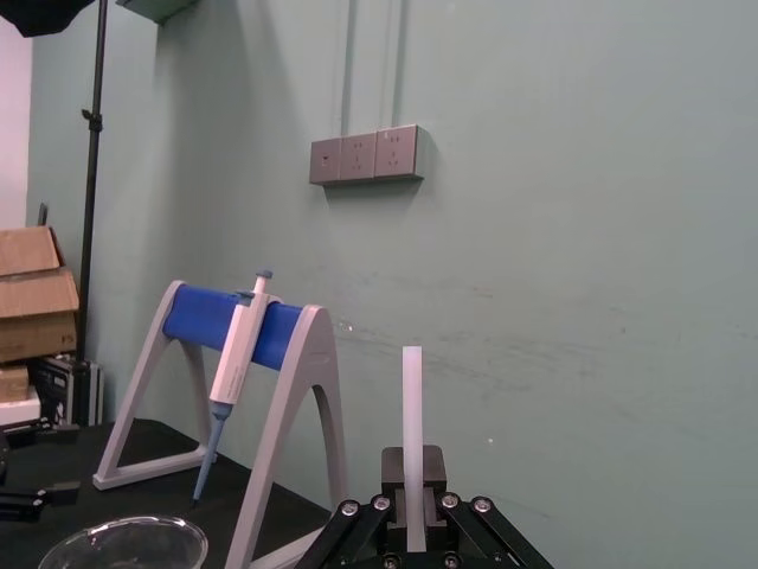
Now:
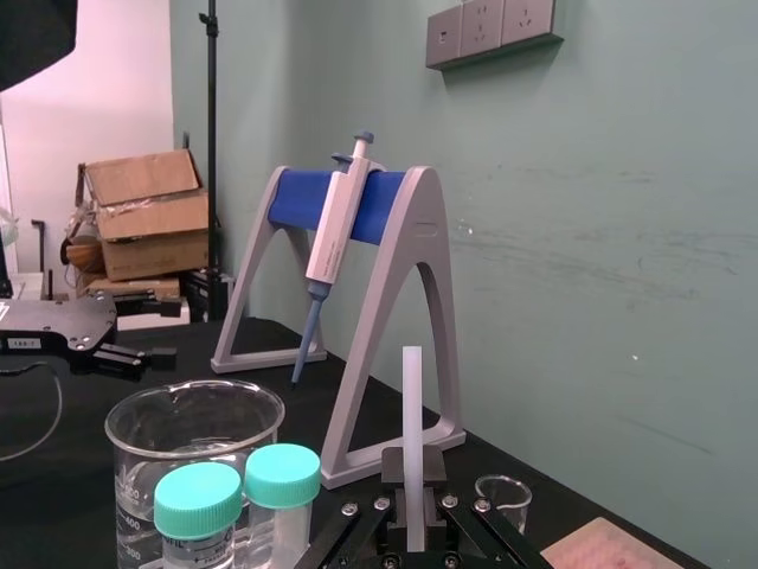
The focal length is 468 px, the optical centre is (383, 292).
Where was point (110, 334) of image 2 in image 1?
[3, 475]
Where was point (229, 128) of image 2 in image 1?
[99, 207]
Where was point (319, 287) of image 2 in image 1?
[222, 408]
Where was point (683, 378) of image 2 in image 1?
[526, 456]
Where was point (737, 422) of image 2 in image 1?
[565, 490]
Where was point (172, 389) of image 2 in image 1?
[91, 532]
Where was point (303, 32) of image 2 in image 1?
[189, 130]
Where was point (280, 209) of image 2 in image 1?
[177, 324]
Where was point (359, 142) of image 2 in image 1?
[259, 279]
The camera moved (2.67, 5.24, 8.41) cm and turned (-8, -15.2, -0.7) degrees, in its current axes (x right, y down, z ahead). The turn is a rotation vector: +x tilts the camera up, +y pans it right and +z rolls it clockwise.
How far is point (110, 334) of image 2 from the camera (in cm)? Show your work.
Match in image 1: (3, 475)
Lens distortion: small
Corrected for the turn = (3, 475) rotated by (8, 15.2, 0.7) degrees = (184, 379)
Shift in x = 184 - 110 = 74 px
Pixels from centre = 184 - 383 = -199 px
Depth = (focal length * move right - pixels from centre * move ahead) / shift = (468 * 2.67 - (-199) * 8.41) / 74 = (1249.56 - (-1673.59)) / 74 = 2923.15 / 74 = 39.5 cm
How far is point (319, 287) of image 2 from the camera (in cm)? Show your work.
Match in image 1: (222, 408)
Lens distortion: small
Corrected for the turn = (222, 408) rotated by (8, 15.2, 0.7) degrees = (353, 335)
Shift in y = 335 - 287 = 48 px
Pixels from centre = 335 - 292 = 43 px
Depth = (focal length * move down - pixels from centre * move ahead) / shift = (468 * 5.24 - 43 * 8.41) / 48 = (2452.32 - 361.63) / 48 = 2090.69 / 48 = 43.6 cm
